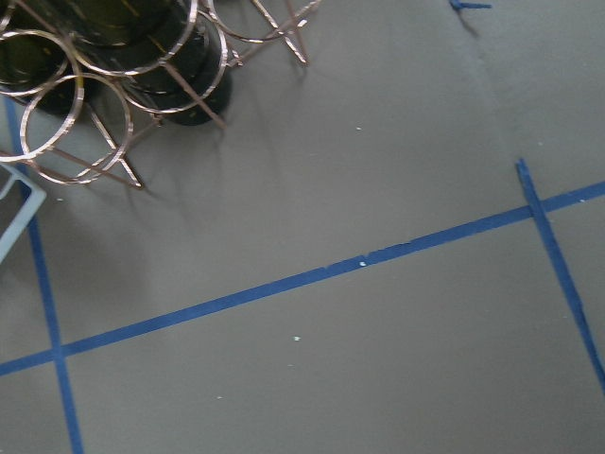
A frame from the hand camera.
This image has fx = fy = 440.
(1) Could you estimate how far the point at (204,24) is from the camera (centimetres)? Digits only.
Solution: 31
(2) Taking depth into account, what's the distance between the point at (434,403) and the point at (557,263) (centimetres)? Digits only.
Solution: 14
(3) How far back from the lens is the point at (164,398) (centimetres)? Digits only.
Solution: 34
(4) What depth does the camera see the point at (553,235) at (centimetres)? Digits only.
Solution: 33
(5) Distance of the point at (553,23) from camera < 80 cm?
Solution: yes
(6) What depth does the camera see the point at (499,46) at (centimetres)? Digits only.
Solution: 35
